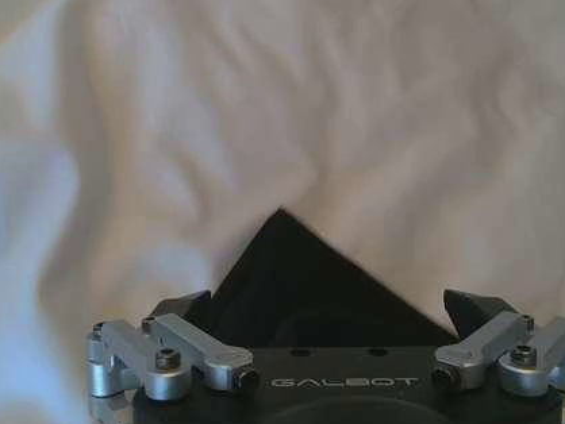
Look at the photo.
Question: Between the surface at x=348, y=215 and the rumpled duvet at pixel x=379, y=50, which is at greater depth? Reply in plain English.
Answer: The rumpled duvet at pixel x=379, y=50 is farther.

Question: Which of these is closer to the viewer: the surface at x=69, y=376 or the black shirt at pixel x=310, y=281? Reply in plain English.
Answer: Looks like the surface at x=69, y=376.

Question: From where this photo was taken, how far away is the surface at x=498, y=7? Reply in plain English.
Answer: Somewhere near 0.49 meters.

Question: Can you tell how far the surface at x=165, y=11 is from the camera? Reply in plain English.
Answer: I'd say 0.32 meters.

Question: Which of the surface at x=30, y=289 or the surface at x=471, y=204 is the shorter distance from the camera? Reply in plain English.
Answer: The surface at x=30, y=289 is closer.

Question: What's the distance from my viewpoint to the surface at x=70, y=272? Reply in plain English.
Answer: Approximately 0.23 meters.

